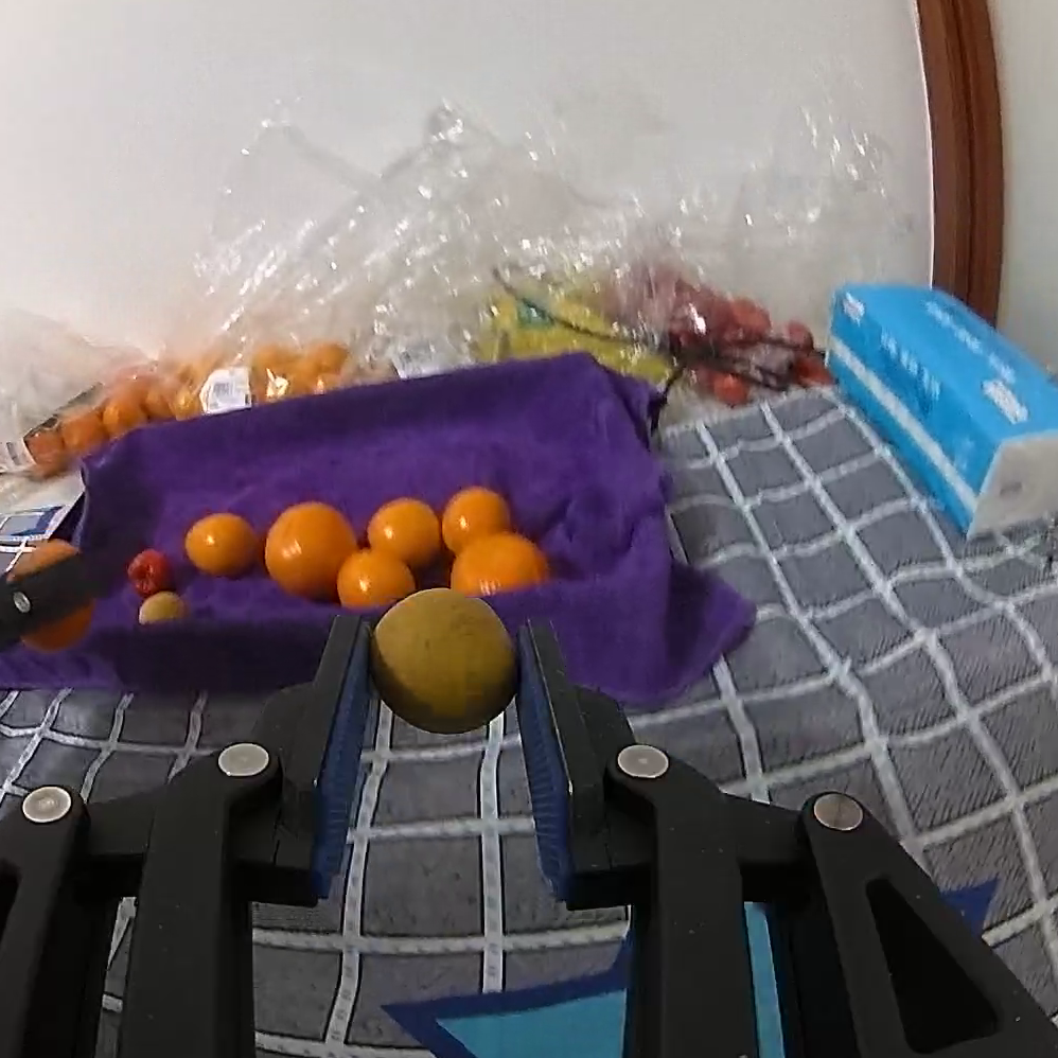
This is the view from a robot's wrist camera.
Operator: To end up at the purple towel at [557, 431], should the blue tissue pack be nudged left or right?
Robot: Left
Operator: As the image shows it, is the small yellow-brown round fruit at [444, 670] left or right of the blue tissue pack?
Robot: Left
Operator: i need to know: does the blue tissue pack go farther from the camera or closer to the camera when it's moved to the purple towel at [557, 431]?
Robot: Farther
Operator: which way does the purple towel at [557, 431] move in the image to get to the small yellow-brown round fruit at [444, 670], up or down?
Robot: Down
Operator: To place the small yellow-brown round fruit at [444, 670] at the blue tissue pack, would a person move it down or up in the picture?
Robot: Up
Operator: The blue tissue pack is the goal; which way does the small yellow-brown round fruit at [444, 670] move relative to the camera: farther or closer?
Robot: Farther
Operator: If the gripper fingers can only open to 0.05 meters, is the small yellow-brown round fruit at [444, 670] too wide to fit between them? Reply YES or NO.
Robot: NO
